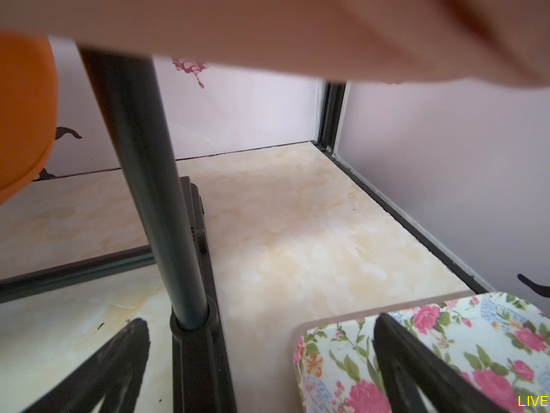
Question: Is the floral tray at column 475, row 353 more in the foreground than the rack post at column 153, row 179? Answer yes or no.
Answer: No

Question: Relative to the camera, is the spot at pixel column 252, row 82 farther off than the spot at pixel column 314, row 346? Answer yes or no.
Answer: Yes

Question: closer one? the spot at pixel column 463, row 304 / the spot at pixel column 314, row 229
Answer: The spot at pixel column 463, row 304

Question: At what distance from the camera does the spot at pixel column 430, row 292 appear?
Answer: 249 millimeters

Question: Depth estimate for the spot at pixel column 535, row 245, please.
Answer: 259 millimeters

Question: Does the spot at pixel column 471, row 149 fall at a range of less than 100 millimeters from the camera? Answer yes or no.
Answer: No

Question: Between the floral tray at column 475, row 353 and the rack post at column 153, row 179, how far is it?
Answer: 268 millimeters

